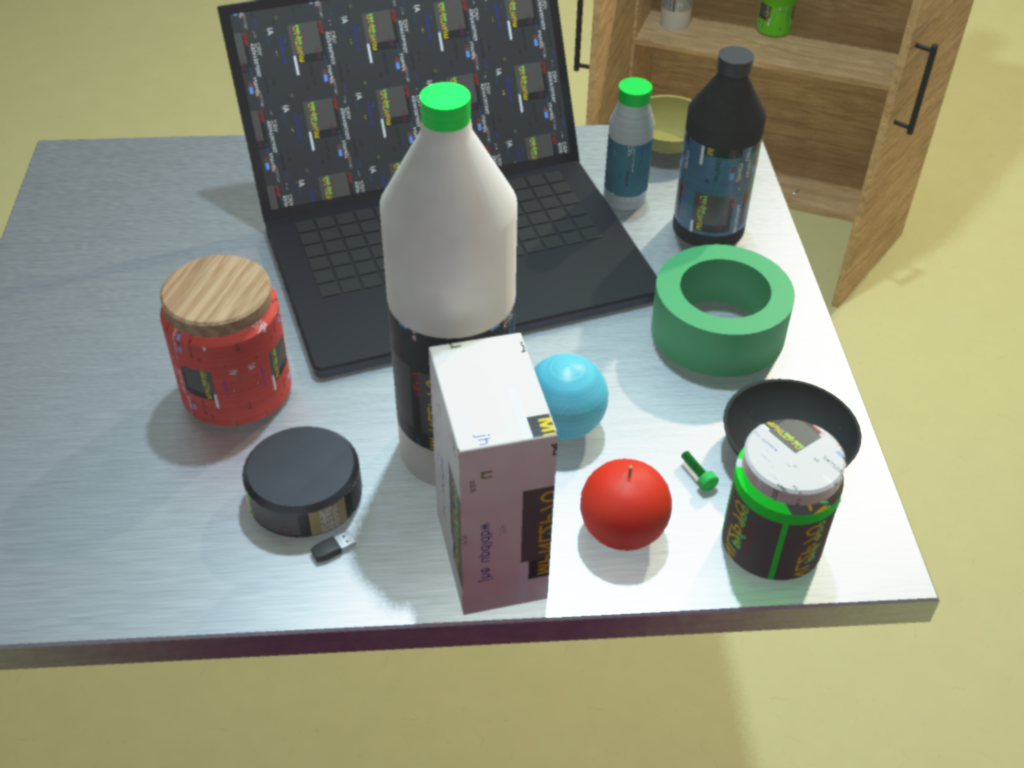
**Question:** Tell me the distance between the camera and the box seen at 493,471.
**Answer:** Roughly 714 mm

**Question:** distance camera pixel 373,326
**Answer:** Roughly 1003 mm

**Question:** dist the plug seen at 333,546 to the jar seen at 225,340?
**Answer:** Roughly 171 mm

